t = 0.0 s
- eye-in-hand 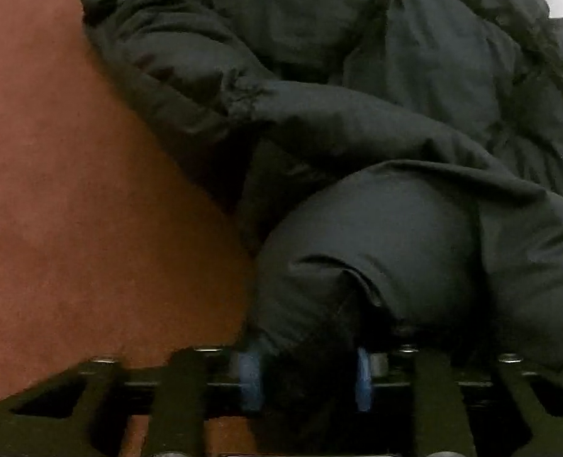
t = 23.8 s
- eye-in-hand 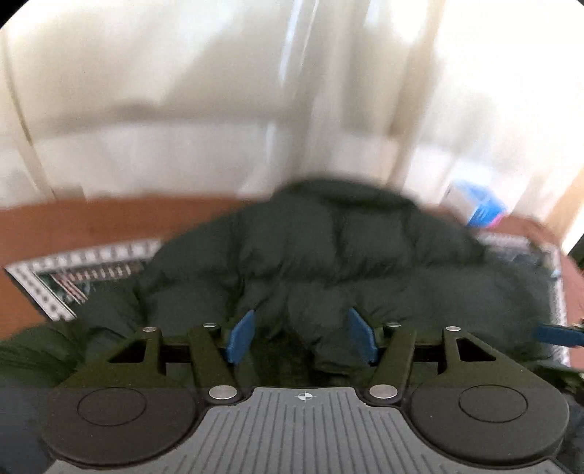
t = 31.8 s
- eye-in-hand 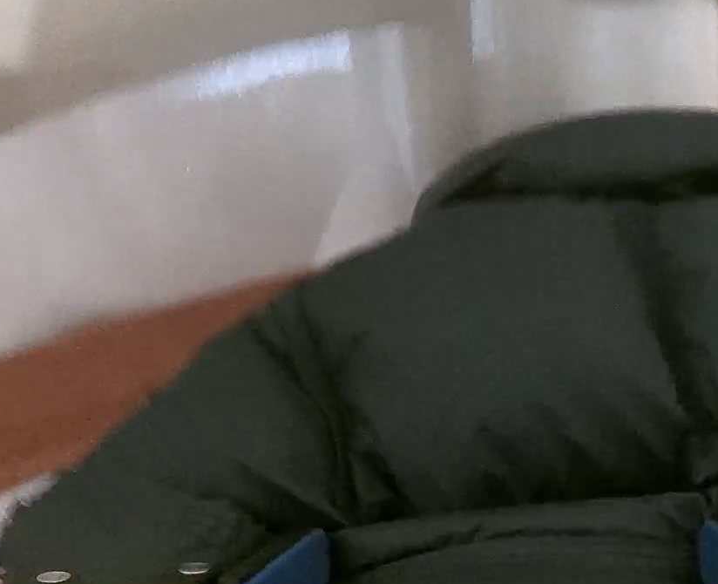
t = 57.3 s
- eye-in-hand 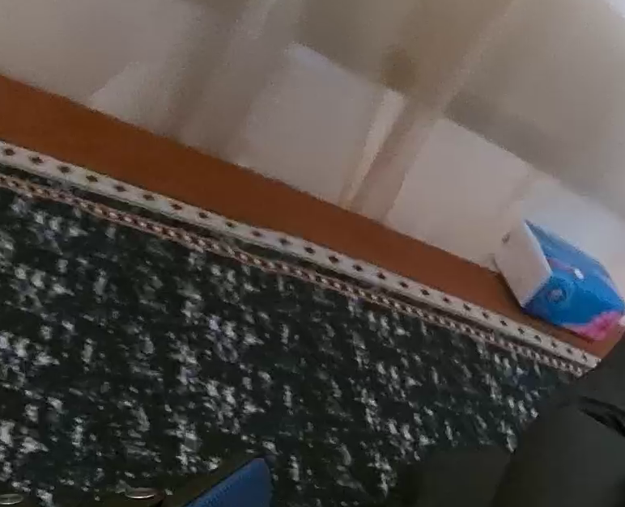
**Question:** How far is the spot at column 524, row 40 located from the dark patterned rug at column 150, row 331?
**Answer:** about 0.37 m

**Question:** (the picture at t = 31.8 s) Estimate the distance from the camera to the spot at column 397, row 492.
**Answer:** about 0.15 m

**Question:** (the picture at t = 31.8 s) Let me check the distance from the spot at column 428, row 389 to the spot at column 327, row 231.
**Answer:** about 0.19 m

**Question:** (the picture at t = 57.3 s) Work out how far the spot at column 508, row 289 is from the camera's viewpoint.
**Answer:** about 0.59 m

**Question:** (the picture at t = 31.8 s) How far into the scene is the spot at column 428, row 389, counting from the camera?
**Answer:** about 0.16 m

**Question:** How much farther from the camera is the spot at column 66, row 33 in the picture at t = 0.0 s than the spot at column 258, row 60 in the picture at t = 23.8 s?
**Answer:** 0.09 m

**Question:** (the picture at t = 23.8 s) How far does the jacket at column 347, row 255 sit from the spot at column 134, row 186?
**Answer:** about 0.32 m

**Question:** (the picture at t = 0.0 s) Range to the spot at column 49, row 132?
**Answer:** about 0.28 m

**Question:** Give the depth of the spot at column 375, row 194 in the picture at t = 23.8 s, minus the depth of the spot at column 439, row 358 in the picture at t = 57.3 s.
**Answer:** -0.11 m

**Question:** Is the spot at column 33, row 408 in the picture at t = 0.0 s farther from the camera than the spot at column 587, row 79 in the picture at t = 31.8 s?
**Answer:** no

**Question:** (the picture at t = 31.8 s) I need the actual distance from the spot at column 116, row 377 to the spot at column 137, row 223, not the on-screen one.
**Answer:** about 0.09 m

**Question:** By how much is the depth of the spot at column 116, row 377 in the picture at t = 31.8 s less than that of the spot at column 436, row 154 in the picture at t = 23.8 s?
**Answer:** 0.18 m

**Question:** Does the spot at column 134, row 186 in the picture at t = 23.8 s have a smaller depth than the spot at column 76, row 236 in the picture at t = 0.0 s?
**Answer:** no

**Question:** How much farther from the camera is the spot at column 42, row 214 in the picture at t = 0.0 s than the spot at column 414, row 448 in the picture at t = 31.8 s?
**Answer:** 0.09 m

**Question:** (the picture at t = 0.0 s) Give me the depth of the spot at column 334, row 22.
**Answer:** about 0.24 m

